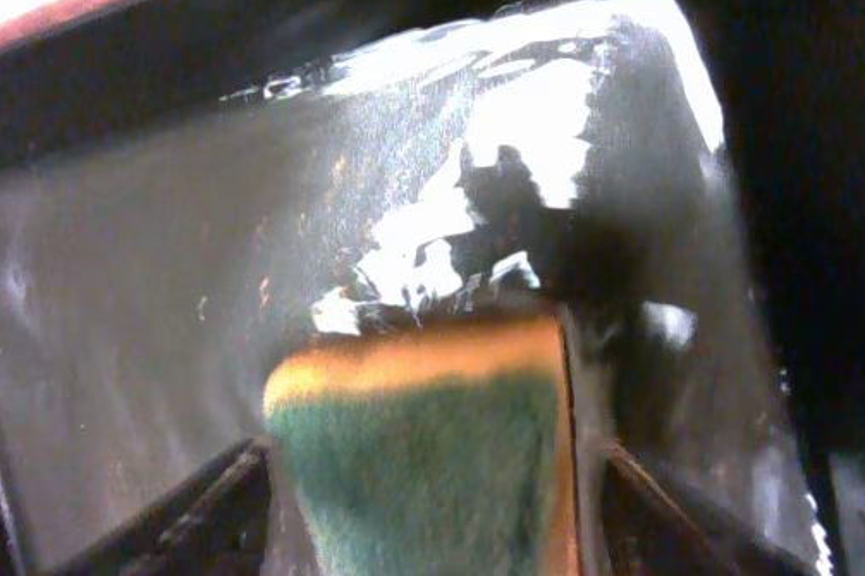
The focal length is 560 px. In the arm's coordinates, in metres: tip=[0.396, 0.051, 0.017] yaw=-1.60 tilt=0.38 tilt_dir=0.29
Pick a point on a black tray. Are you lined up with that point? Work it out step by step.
Black tray: at (147, 267)
Going straight down, the gripper lands at: (432, 469)
Offset right in the picture ≈ -0.066 m
Offset up in the picture ≈ 0.032 m
Picture right, in the arm's axes = (cos(yaw), sin(yaw)) = (cos(-1.60), sin(-1.60)) = (-0.029, -1.000)
Picture up, in the arm's axes = (-sin(yaw), cos(yaw)) = (1.000, -0.029)
Move = offset right * picture right + offset up * picture up = -0.066 * (-0.029, -1.000) + 0.032 * (1.000, -0.029) = (0.034, 0.065) m
Target = tip + move = (0.396, 0.051) + (0.034, 0.065) = (0.430, 0.116) m
Distance to move = sqrt(0.034^2 + 0.065^2) = 0.073 m
Lined up (within 0.02 m)? 0.073 >= 0.02, so no
